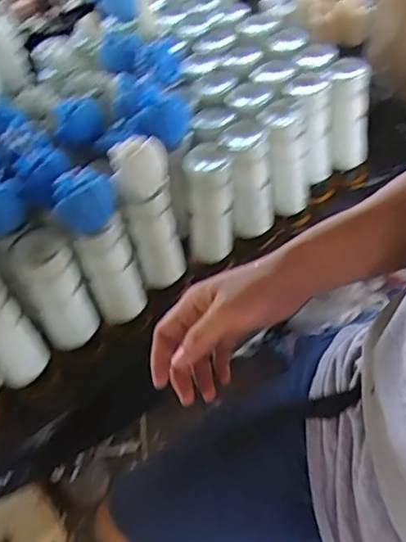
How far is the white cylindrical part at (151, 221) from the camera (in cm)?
77.8
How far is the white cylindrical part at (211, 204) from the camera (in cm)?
84.2
